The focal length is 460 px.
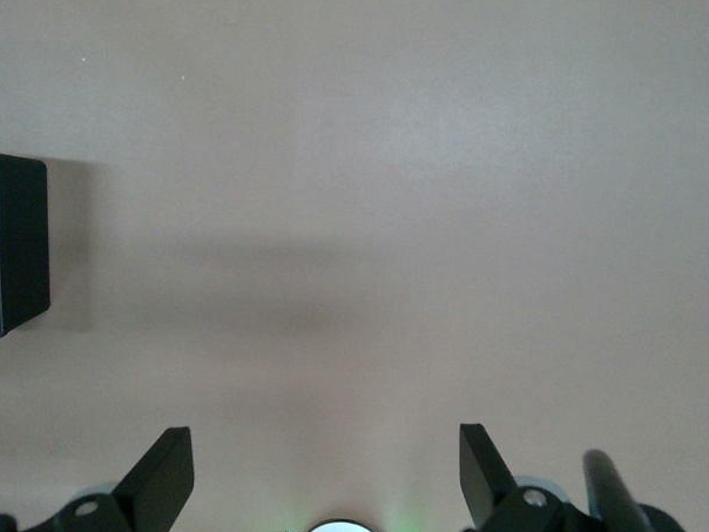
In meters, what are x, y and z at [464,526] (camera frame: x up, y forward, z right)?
(-0.413, 0.712, 0.174)

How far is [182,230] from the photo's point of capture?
648 mm

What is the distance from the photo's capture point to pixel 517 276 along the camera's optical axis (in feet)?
2.092

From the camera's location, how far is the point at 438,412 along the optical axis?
679 millimetres

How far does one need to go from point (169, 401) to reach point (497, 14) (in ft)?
2.349

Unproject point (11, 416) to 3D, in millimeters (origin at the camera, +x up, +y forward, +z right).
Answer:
(-237, 712, -542)

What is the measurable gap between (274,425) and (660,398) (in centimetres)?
57.7

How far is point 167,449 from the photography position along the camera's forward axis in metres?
0.133

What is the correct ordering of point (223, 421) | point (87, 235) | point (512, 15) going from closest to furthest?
point (512, 15)
point (87, 235)
point (223, 421)

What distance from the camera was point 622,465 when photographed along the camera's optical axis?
682 millimetres

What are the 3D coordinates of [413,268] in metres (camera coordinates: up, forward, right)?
(-0.003, 0.642, 0.084)

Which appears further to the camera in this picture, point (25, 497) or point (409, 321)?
point (25, 497)

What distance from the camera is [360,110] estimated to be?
607mm

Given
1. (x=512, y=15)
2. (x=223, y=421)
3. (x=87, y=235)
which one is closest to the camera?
(x=512, y=15)

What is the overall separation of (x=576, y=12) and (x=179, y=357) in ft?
2.376

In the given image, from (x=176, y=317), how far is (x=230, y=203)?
190mm

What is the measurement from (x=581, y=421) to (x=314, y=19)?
68.3 centimetres

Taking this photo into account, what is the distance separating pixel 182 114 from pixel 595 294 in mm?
627

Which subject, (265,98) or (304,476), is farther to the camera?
(304,476)

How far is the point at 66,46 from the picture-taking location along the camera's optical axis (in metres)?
0.609

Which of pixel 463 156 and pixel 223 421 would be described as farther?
pixel 223 421

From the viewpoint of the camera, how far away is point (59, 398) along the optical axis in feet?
2.307

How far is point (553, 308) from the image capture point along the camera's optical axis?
64.3cm
